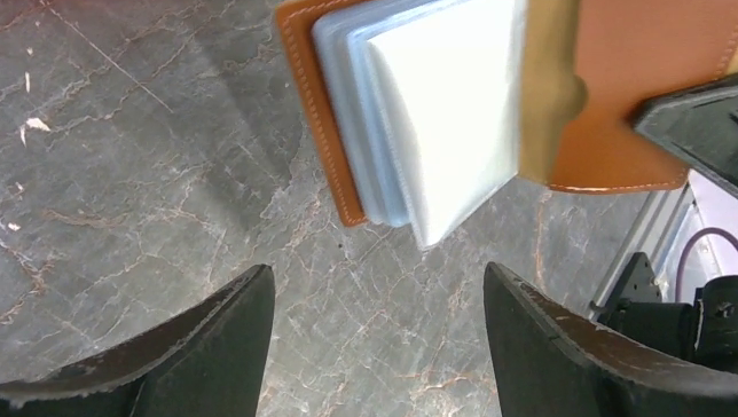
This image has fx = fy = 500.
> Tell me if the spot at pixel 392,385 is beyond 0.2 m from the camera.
Yes.
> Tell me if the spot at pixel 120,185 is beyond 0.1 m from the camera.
Yes.
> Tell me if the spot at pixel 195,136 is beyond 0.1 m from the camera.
Yes.
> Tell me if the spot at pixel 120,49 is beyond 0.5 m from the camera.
No.
